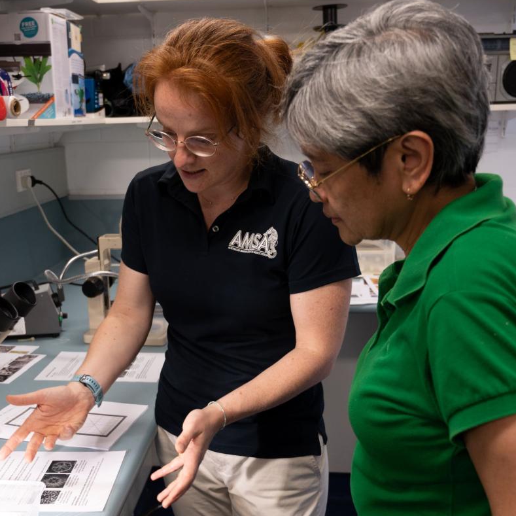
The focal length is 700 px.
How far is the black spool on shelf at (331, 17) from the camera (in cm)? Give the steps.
Opposite edges: (313, 7), (345, 7)
Actual span ≈ 12.7 cm
Span in the image = 345 − 313 = 32 px
Distance = focal length × actual span ÷ span in the image = 700 × 12.7 ÷ 32 = 277.8 cm
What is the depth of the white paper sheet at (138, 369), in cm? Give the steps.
Opposite edges: (119, 378), (159, 378)
Actual span ≈ 12.1 cm
Span in the image = 159 − 119 = 40 px
Distance = focal length × actual span ÷ span in the image = 700 × 12.1 ÷ 40 = 211.8 cm
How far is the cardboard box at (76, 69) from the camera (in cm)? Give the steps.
Opposite edges: (74, 23), (79, 116)
Actual span ≈ 33.1 cm
Span in the image = √((79 − 74)² + (116 − 23)²) = 93 px
Distance = focal length × actual span ÷ span in the image = 700 × 33.1 ÷ 93 = 249.1 cm
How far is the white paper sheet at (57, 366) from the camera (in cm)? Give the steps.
Opposite edges: (35, 379), (86, 352)
Actual span ≈ 16.9 cm
Span in the image = √((86 − 35)² + (379 − 352)²) = 58 px
Distance = focal length × actual span ÷ span in the image = 700 × 16.9 ÷ 58 = 204.0 cm
